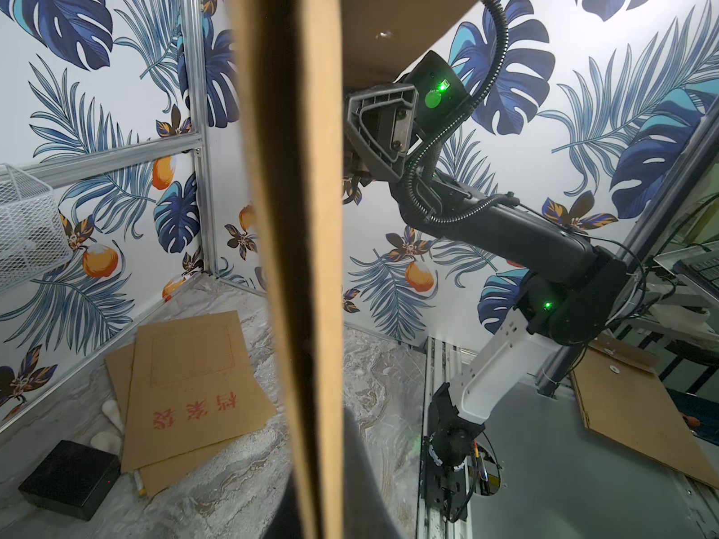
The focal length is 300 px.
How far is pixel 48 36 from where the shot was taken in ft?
1.360

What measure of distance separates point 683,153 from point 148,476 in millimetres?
1055

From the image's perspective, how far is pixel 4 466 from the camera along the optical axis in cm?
44.9

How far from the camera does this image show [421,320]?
884mm

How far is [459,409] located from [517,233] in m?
0.315

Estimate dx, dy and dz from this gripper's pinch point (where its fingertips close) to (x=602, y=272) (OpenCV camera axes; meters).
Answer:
(0.293, -0.044, 0.287)

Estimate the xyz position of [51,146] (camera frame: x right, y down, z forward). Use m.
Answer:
(-0.531, -0.199, 0.466)

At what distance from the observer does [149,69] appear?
597mm

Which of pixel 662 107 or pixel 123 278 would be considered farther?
pixel 123 278

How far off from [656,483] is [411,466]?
1.678 ft

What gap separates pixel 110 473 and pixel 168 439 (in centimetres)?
8.9

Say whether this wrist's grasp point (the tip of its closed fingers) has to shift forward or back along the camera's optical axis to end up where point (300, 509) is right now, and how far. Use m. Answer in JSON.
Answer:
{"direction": "back", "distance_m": 0.037}

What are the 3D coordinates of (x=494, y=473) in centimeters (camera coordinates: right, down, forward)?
(24.7, 35.2, 60.1)

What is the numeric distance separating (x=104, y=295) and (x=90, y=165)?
27.8cm

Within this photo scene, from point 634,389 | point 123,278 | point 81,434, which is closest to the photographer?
point 81,434

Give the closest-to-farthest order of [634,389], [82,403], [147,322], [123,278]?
[82,403] < [123,278] < [147,322] < [634,389]

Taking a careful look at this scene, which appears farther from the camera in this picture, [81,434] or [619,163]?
[619,163]

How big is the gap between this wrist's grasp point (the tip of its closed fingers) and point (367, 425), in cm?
61.3

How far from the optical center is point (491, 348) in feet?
1.660

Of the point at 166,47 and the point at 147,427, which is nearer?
the point at 147,427

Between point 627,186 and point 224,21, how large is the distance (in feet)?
3.031

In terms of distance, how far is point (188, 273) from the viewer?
922 millimetres

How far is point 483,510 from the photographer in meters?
0.573

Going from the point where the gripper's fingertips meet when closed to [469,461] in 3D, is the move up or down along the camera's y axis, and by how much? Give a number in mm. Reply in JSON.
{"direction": "down", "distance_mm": 279}

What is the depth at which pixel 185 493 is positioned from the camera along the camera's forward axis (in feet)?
1.595

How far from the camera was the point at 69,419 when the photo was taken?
52.2 cm

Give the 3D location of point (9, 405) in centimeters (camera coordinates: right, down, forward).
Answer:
(-64.1, 23.4, 50.8)
